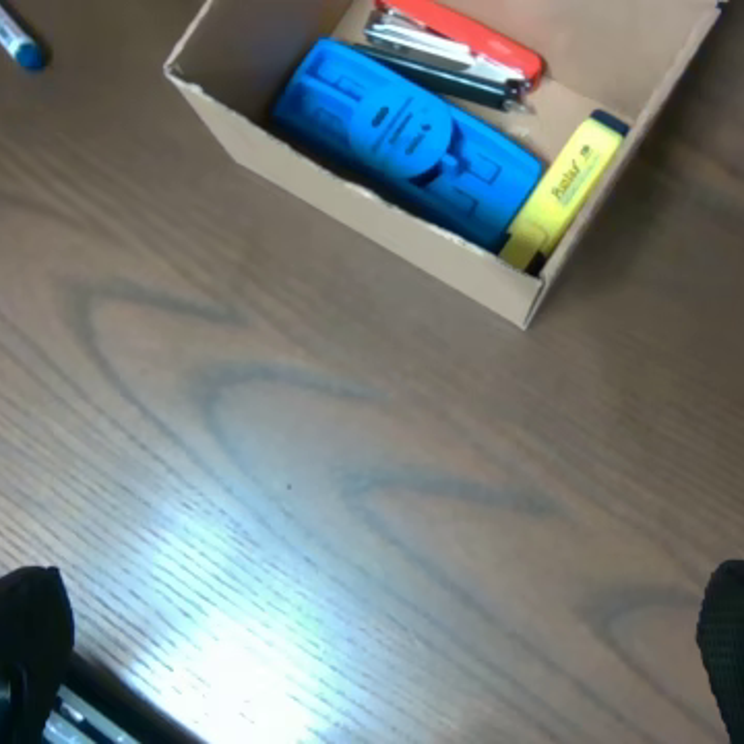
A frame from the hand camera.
How far away from the fingertips is the yellow highlighter? Answer in meters. Format: JSON
Answer:
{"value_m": 0.282}
what move, relative to the hand itself, reaches the blue-capped marker
Answer in meters. Format: JSON Count right and up and forward as positive.
Answer:
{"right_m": -0.221, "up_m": 0.085, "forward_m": 0.373}
